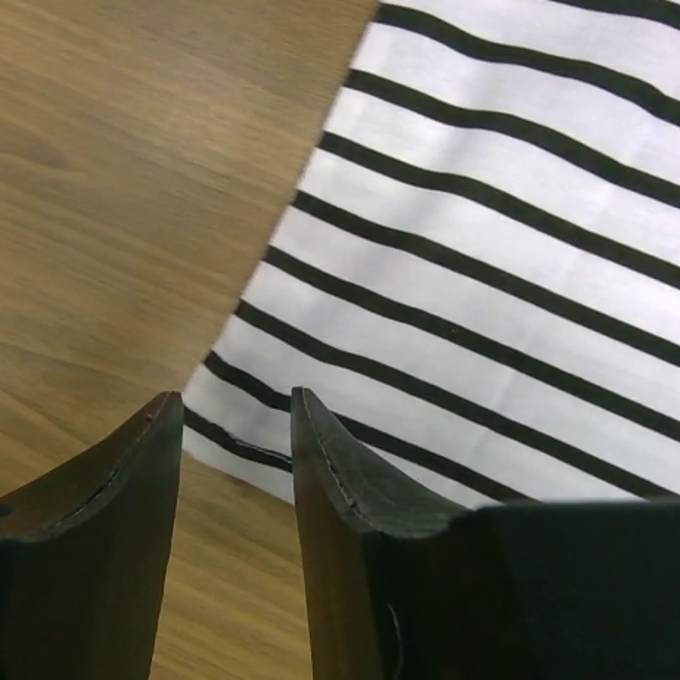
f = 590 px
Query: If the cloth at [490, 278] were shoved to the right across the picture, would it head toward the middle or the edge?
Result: The edge.
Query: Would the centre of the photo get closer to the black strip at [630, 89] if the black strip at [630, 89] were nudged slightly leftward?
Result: Yes.
